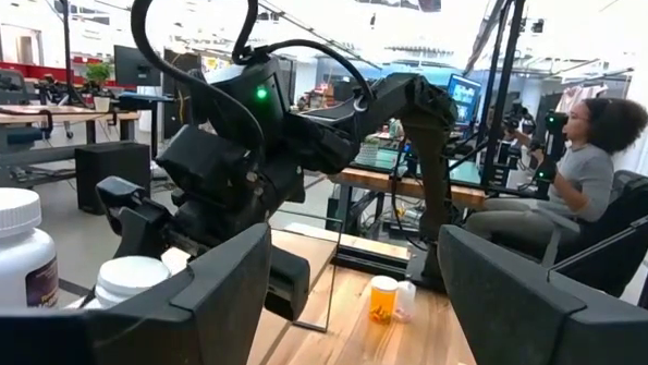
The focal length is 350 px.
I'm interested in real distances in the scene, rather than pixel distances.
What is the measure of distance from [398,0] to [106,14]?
371.8 cm

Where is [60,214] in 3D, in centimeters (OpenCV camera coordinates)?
(-229.8, 27.5, 308.5)

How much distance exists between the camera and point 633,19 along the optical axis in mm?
3499

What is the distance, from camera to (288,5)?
16.280 feet

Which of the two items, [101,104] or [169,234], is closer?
[169,234]

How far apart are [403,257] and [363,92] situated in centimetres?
57.5

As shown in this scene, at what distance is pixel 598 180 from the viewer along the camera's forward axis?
1.578 metres

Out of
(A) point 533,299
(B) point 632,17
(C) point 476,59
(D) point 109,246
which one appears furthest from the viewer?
(C) point 476,59

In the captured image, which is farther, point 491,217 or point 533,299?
point 491,217

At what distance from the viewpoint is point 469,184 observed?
1734 mm

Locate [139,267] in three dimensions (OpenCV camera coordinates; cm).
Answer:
(-13.7, 6.3, 26.4)

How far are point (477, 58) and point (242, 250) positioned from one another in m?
5.147

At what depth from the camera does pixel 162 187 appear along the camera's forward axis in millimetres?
4001

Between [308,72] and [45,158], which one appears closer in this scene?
[45,158]

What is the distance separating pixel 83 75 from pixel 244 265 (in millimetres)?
4704

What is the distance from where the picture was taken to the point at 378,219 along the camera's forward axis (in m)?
2.764

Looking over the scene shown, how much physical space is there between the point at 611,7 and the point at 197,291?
5118mm

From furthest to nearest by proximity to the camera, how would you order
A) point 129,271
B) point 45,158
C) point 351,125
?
1. point 45,158
2. point 351,125
3. point 129,271

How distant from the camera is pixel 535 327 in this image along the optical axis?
65 mm

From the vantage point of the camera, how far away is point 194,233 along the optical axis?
0.288 m

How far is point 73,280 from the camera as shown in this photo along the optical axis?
7.093ft

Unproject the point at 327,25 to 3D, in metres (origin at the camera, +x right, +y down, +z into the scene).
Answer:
(0.048, -2.229, 4.978)

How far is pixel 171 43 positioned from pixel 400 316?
5211mm
